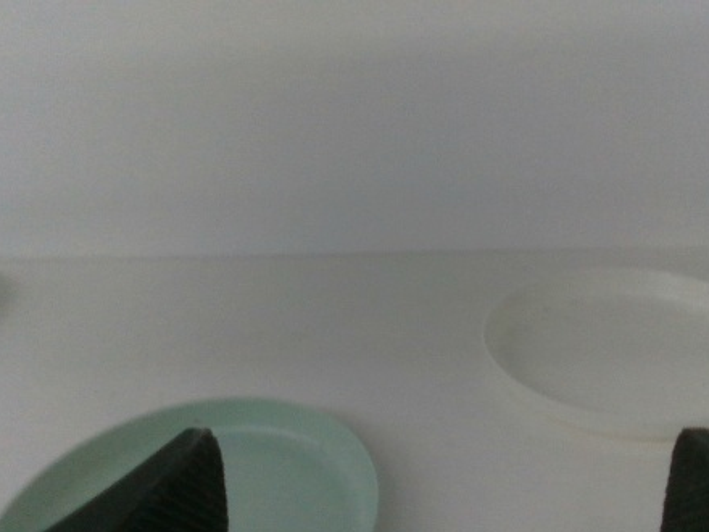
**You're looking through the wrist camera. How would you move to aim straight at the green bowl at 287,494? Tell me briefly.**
Approximately 2.8 inches to the left and 6.4 inches down.

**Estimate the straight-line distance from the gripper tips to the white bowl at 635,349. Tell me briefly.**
Looks like 16.0 inches.

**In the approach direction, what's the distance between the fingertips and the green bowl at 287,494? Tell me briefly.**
8.8 inches from the fingertips.

